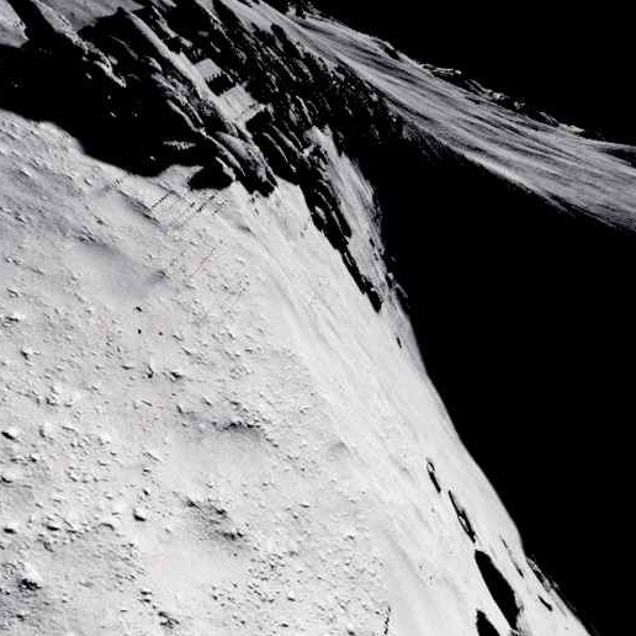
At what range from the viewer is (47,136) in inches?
207

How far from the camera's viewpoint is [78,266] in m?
4.11

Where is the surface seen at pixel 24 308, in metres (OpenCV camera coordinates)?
(-2.49, -0.07, 3.43)

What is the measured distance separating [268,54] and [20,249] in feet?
59.9

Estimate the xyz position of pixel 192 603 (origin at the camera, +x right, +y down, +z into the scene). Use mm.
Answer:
(-844, 1935, 2617)

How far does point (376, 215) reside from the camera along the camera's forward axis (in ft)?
84.0

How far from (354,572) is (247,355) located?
2643mm

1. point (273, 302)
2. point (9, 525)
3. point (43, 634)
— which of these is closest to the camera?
point (43, 634)

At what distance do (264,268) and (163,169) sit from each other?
2365 millimetres

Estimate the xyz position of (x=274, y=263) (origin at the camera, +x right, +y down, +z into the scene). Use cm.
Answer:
(-81, -101, 744)

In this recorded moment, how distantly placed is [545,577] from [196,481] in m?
22.7

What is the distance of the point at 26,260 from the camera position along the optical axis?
148 inches

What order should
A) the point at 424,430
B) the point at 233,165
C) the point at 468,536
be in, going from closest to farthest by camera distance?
the point at 233,165
the point at 468,536
the point at 424,430

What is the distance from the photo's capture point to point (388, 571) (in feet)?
13.5

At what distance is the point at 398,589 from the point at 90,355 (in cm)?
386

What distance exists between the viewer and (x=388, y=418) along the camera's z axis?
29.7 ft

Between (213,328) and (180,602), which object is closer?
(180,602)

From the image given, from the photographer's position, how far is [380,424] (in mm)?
7966

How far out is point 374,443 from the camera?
666 cm

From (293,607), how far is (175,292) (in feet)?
11.4

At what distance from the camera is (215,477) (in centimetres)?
353

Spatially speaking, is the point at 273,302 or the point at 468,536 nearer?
the point at 273,302

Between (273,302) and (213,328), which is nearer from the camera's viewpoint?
(213,328)
